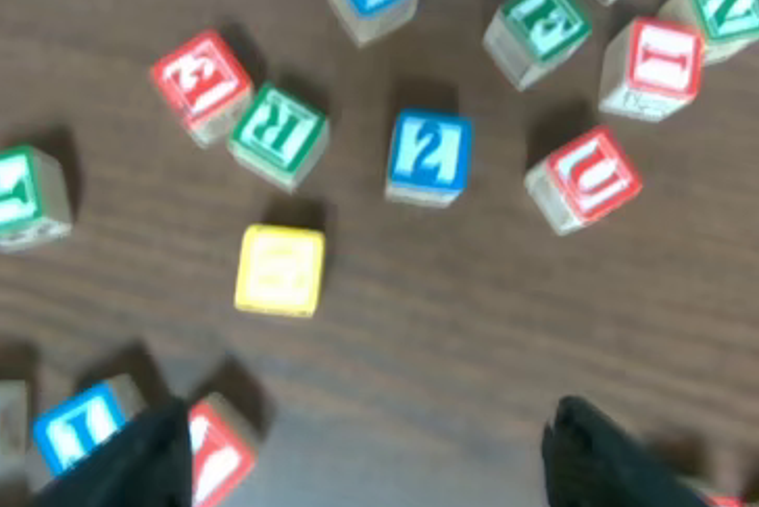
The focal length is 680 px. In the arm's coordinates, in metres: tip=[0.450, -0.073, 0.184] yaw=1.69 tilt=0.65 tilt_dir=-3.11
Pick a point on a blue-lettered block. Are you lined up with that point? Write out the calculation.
Blue-lettered block: at (430, 136)
Going straight down, the gripper lands at: (330, 367)
Gap right in the picture ≈ 0.037 m
Gap up in the picture ≈ 0.090 m
Picture right, in the arm's axes = (cos(yaw), sin(yaw)) = (cos(1.69), sin(1.69)) = (-0.119, 0.993)
Picture up, in the arm's axes = (-sin(yaw), cos(yaw)) = (-0.993, -0.119)
Move = gap right × picture right + gap up × picture up = 0.037 × (-0.119, 0.993) + 0.090 × (-0.993, -0.119) = (-0.094, 0.026) m
Goal = tip + move = (0.450, -0.073) + (-0.094, 0.026) = (0.356, -0.047) m
Distance to move = √((-0.094)² + 0.026²) = 0.098 m
Lined up (within 0.02 m)? 0.098 ≥ 0.02, so no
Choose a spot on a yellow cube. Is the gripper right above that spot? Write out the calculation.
Yellow cube: at (282, 257)
Going straight down, the gripper lands at: (330, 367)
Gap right in the picture ≈ -0.020 m
Gap up in the picture ≈ 0.043 m
Picture right, in the arm's axes = (cos(yaw), sin(yaw)) = (cos(1.69), sin(1.69)) = (-0.119, 0.993)
Picture up, in the arm's axes = (-sin(yaw), cos(yaw)) = (-0.993, -0.119)
Move = gap right × picture right + gap up × picture up = -0.020 × (-0.119, 0.993) + 0.043 × (-0.993, -0.119) = (-0.040, -0.025) m
Goal = tip + move = (0.450, -0.073) + (-0.040, -0.025) = (0.410, -0.098) m
Distance to move = √((-0.040)² + (-0.025)²) = 0.047 m
Lined up (within 0.02 m)? 0.047 ≥ 0.02, so no
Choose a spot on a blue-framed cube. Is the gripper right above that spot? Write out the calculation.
Blue-framed cube: at (92, 416)
Going straight down, the gripper lands at: (330, 367)
Gap right in the picture ≈ -0.086 m
Gap up in the picture ≈ -0.016 m
Picture right, in the arm's axes = (cos(yaw), sin(yaw)) = (cos(1.69), sin(1.69)) = (-0.119, 0.993)
Picture up, in the arm's axes = (-sin(yaw), cos(yaw)) = (-0.993, -0.119)
Move = gap right × picture right + gap up × picture up = -0.086 × (-0.119, 0.993) + (-0.016) × (-0.993, -0.119) = (0.026, -0.083) m
Goal = tip + move = (0.450, -0.073) + (0.026, -0.083) = (0.476, -0.156) m
Distance to move = √(0.026² + (-0.083)²) = 0.087 m
Lined up (within 0.02 m)? 0.087 ≥ 0.02, so no
